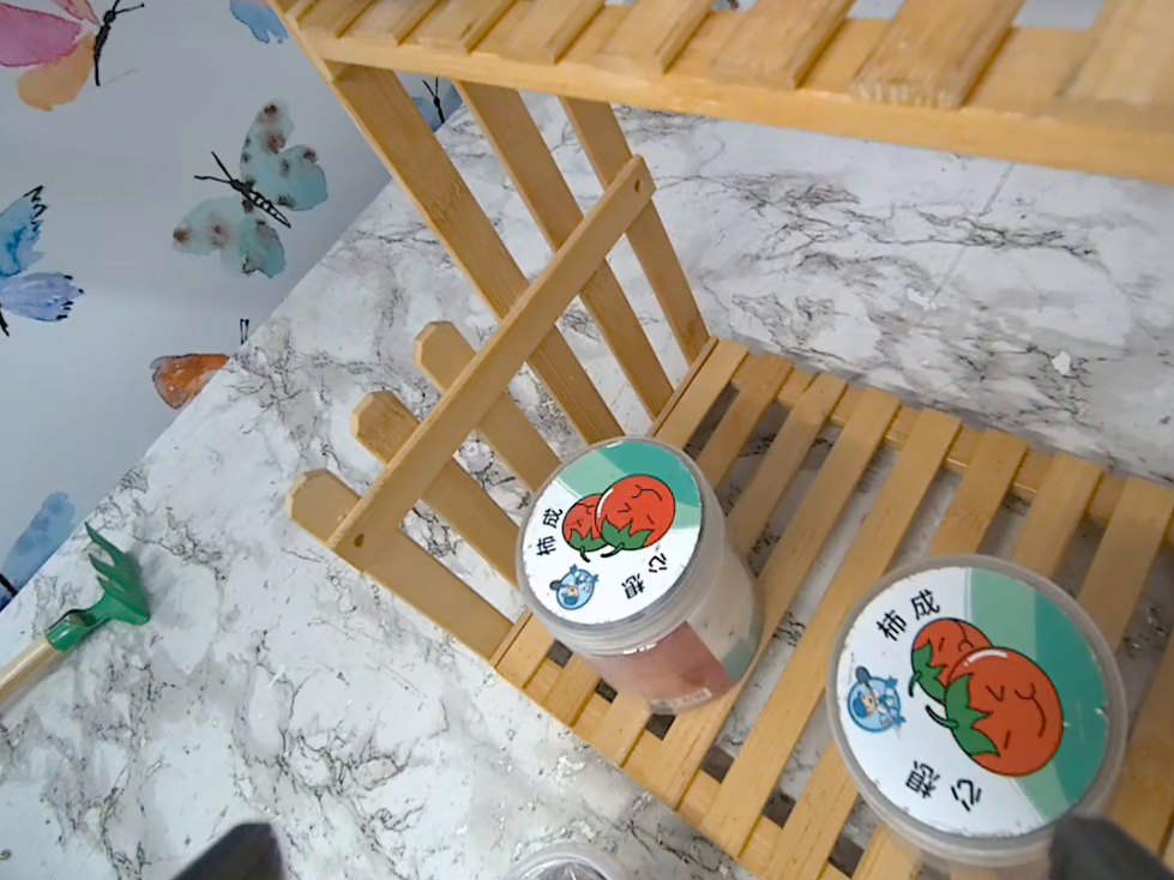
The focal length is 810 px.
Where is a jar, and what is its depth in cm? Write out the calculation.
Position in the image: (638, 584)
Endpoints: (574, 458), (698, 705)
Size in the image = sqrt((698 - 574)^2 + (705 - 458)^2) = 276 px
True size: about 11.2 cm
Distance from the camera = focal length * true size / size in the image = 810 * 11.2 / 276 = 32.9 cm
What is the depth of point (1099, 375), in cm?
39.7
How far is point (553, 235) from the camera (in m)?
0.354
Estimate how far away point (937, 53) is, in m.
0.134
